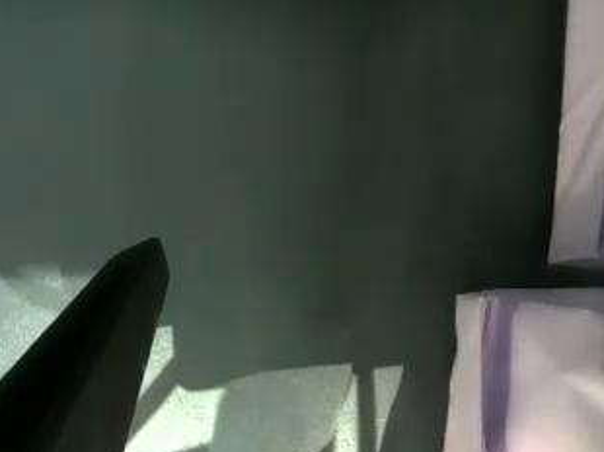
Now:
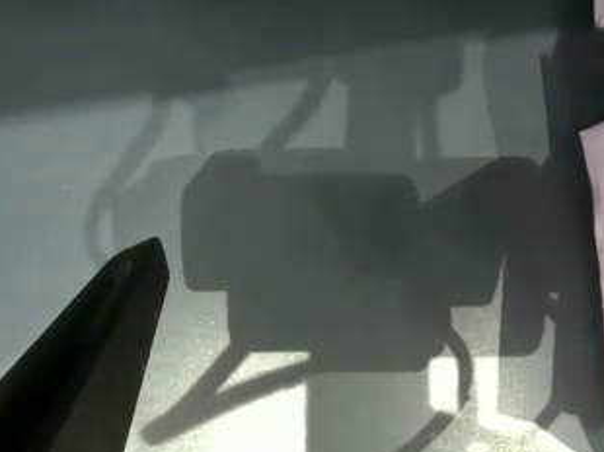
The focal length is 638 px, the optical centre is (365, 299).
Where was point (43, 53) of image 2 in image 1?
[25, 210]
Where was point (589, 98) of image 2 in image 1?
hidden
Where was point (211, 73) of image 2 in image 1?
[194, 251]
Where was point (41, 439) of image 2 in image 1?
on the gripper
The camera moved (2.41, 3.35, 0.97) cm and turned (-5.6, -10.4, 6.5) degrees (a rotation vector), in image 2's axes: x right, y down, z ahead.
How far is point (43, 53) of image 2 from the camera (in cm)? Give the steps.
In image 1: (25, 210)
Lens distortion: small
Without the rotation = (25, 210) rotated by (5.6, 10.4, -6.5) degrees = (147, 185)
Shift in y = 185 − 53 = 132 px
Pixels from centre = 185 − 299 = -114 px
Depth = (focal length × move down − pixels from centre × move ahead) / shift = (638 × 3.35 − (-114) × 0.97) / 132 = (2137.3 − (-110.58)) / 132 = 2247.88 / 132 = 17.0 cm
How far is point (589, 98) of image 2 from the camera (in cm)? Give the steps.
In image 1: hidden, so can't triangulate
Depth by eye ≈ 17.2 cm
